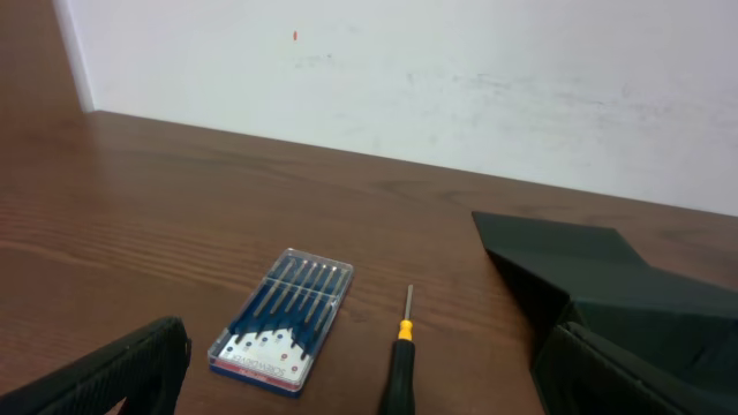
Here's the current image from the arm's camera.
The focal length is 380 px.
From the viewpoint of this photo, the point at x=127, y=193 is 0.45 m away.
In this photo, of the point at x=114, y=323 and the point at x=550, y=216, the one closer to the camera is the point at x=114, y=323.
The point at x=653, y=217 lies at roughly 0.55 m from the camera.
